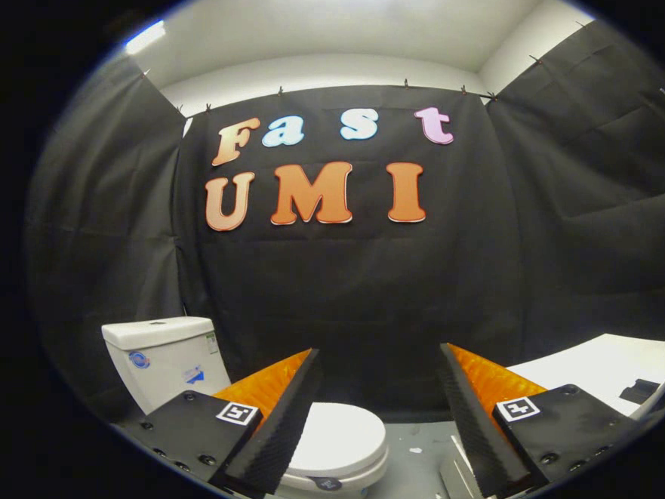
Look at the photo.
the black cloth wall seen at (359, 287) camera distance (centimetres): 110.5
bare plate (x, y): No bare plate visible.
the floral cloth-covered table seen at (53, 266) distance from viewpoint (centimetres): No floral cloth-covered table in this image.
